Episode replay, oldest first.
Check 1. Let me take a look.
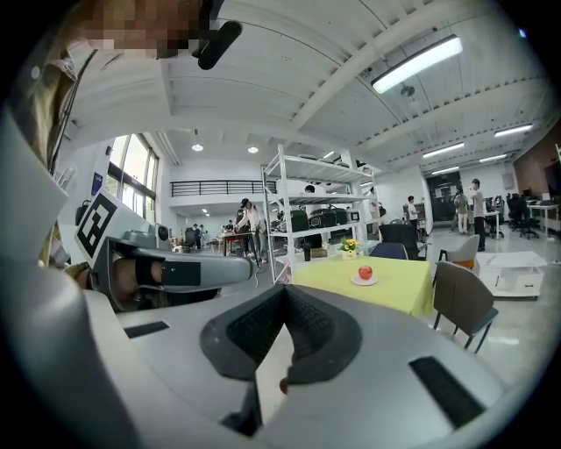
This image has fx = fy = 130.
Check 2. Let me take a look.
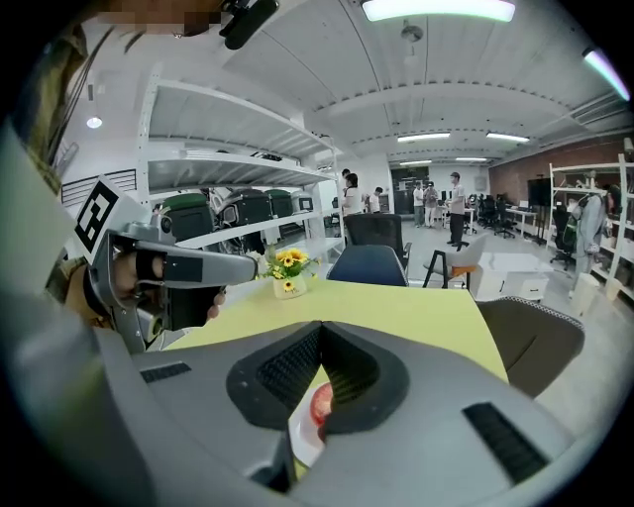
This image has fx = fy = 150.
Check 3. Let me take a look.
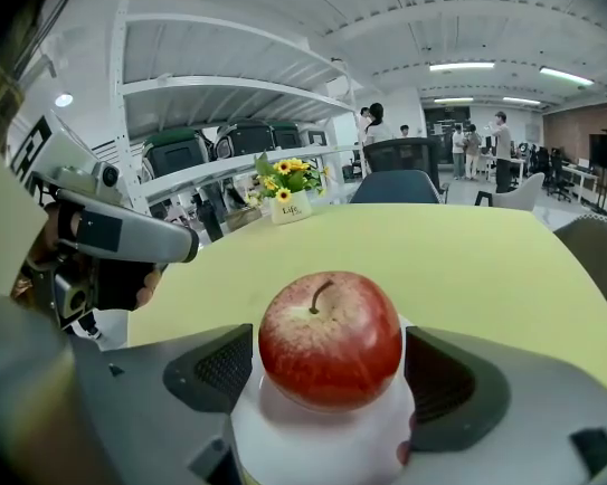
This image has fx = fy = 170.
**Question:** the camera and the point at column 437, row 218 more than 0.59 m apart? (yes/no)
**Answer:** No.

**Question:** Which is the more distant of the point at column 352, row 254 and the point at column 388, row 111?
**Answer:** The point at column 388, row 111.

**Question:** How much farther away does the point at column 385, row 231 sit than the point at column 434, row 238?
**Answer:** 0.06 m.

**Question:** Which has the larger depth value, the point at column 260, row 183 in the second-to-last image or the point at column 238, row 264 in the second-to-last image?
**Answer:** The point at column 260, row 183 in the second-to-last image.

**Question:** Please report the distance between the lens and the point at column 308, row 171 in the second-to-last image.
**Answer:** 1.34 m.

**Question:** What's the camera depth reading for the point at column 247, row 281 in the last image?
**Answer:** 0.26 m.

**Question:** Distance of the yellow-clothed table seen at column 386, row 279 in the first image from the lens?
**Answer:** 0.61 m.

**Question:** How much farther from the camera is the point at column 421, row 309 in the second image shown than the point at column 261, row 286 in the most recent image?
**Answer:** 0.13 m.

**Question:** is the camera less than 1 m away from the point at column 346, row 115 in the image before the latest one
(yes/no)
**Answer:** No.

